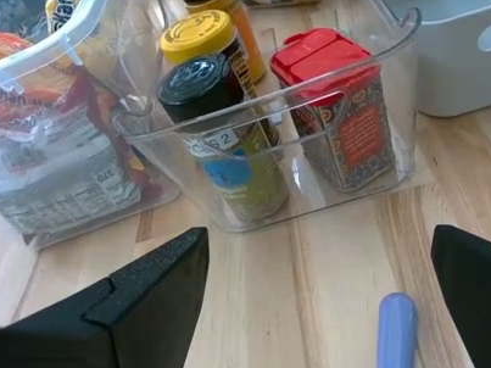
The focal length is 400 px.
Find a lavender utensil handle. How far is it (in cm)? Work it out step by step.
Pixel: (397, 328)
Edges: (376, 340), (415, 341)
Apparent span = √((415 − 376)² + (341 − 340)²) = 39 px
Actual span ≈ 1.8 cm
Distance from the camera = focal length × actual span ÷ apparent span = 400 × 1.8 ÷ 39 = 18.5 cm
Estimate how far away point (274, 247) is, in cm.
25.3
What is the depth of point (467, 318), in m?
0.089
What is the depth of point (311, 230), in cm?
25.2
